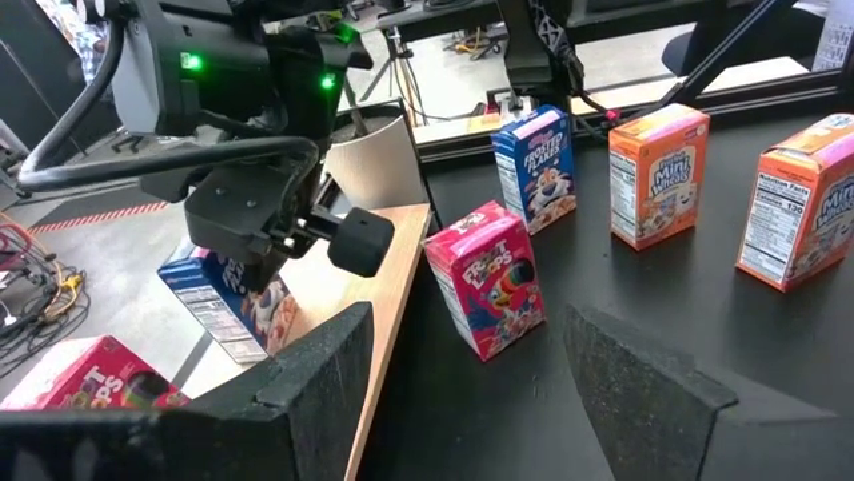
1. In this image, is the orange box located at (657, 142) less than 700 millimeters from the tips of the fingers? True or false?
true
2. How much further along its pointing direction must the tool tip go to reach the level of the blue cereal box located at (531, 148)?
35.3 centimeters
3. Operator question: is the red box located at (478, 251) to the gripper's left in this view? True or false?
false
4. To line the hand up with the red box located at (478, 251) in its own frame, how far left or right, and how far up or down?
2.5 centimeters right, then 6.1 centimeters down
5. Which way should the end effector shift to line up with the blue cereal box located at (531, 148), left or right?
right
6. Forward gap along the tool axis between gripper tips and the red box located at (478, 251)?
20.7 centimeters
